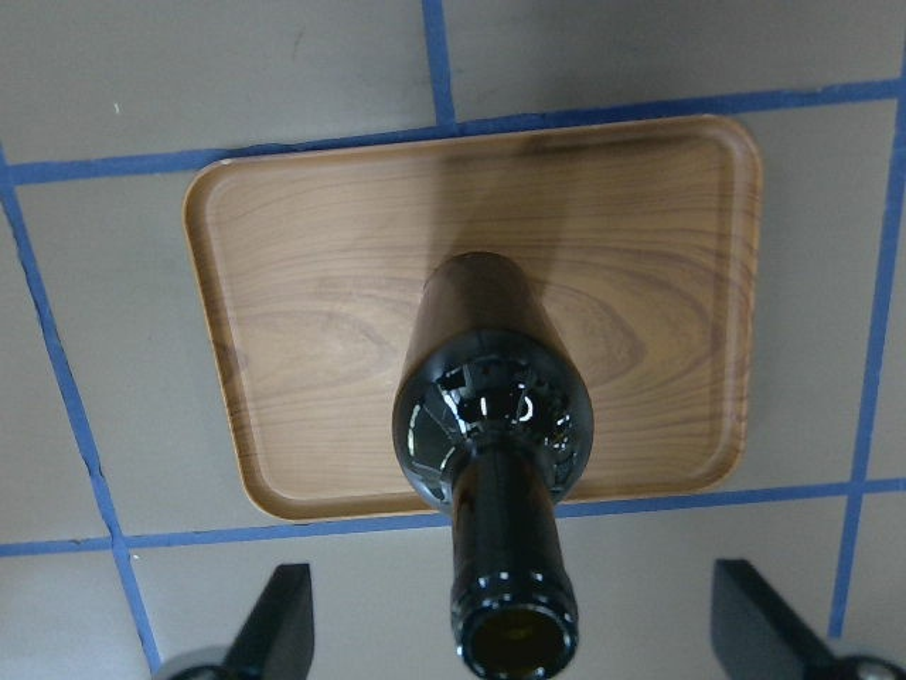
1. Before approaching the wooden tray near (630, 220), how far must I move horizontally and vertically to be lined up (inches)? No need to be exact. Reply in plain English.
The sideways and vertical offset from the gripper's axis to the wooden tray near (630, 220) is 3 inches to the right and 4 inches up.
2. At what distance from the camera does the wooden tray near (630, 220) appear (inches)? No need to be exact. Reply in plain English.
The wooden tray near (630, 220) sits 15 inches from the camera.
